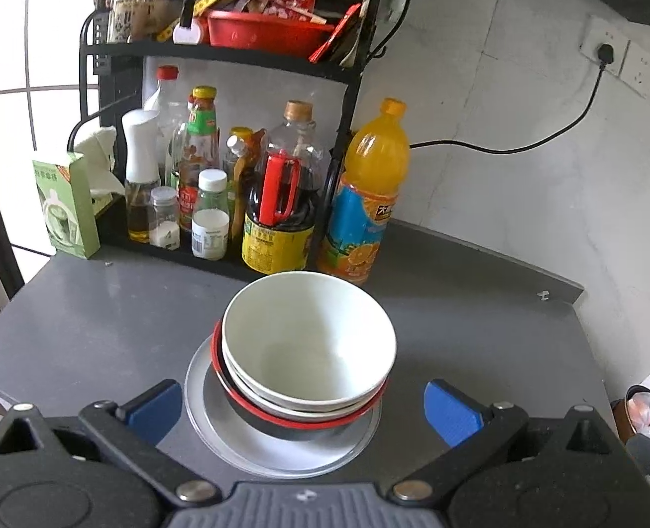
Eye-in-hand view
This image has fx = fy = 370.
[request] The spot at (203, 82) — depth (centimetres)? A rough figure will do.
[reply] 57
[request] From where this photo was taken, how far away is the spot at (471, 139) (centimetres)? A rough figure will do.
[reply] 58
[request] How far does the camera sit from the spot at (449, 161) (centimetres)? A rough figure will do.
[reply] 62
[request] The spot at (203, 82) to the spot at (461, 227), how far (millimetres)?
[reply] 548
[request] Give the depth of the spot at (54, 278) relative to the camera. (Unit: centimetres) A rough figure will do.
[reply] 46
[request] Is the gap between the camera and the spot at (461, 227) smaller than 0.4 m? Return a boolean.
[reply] False
